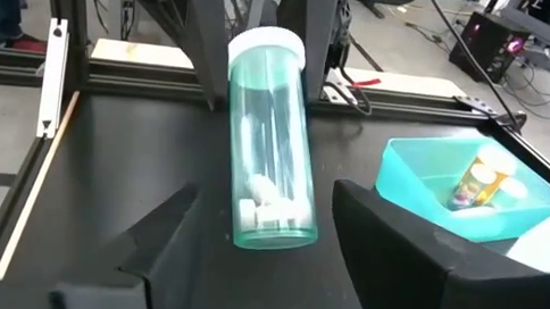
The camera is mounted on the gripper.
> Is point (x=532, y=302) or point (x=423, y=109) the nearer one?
Point (x=532, y=302).
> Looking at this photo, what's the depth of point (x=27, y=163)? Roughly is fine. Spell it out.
Thirty-nine centimetres.
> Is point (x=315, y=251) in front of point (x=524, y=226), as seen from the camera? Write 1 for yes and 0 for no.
1
